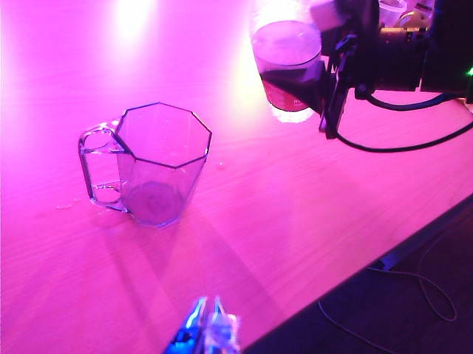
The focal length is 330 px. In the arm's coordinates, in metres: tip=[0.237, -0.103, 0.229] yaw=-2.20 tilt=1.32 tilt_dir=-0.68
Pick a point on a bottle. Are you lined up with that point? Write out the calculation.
Bottle: at (286, 43)
Where the gripper would land if it went straight down: below the picture
Error right in the picture ≈ 0.057 m
Error up in the picture ≈ 0.295 m
Picture right, in the arm's axes = (cos(yaw), sin(yaw)) = (cos(-2.20), sin(-2.20)) = (-0.589, -0.808)
Picture up, in the arm's axes = (-sin(yaw), cos(yaw)) = (0.808, -0.589)
Move = error right × picture right + error up × picture up = 0.057 × (-0.589, -0.808) + 0.295 × (0.808, -0.589) = (0.205, -0.220) m
Goal = tip + move = (0.237, -0.103) + (0.205, -0.220) = (0.442, -0.323) m
Length of the move = √(0.205² + (-0.220)²) = 0.301 m
Lined up (within 0.02 m)? 0.301 ≥ 0.02, so no
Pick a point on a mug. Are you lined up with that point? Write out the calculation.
Mug: at (143, 160)
Where the gripper would land if it went straight down: below the picture
Error right in the picture ≈ -0.051 m
Error up in the picture ≈ 0.155 m
Picture right, in the arm's axes = (cos(yaw), sin(yaw)) = (cos(-2.20), sin(-2.20)) = (-0.589, -0.808)
Picture up, in the arm's axes = (-sin(yaw), cos(yaw)) = (0.808, -0.589)
Move = error right × picture right + error up × picture up = -0.051 × (-0.589, -0.808) + 0.155 × (0.808, -0.589) = (0.155, -0.050) m
Goal = tip + move = (0.237, -0.103) + (0.155, -0.050) = (0.392, -0.153) m
Length of the move = √(0.155² + (-0.050)²) = 0.163 m
Lined up (within 0.02 m)? 0.163 ≥ 0.02, so no
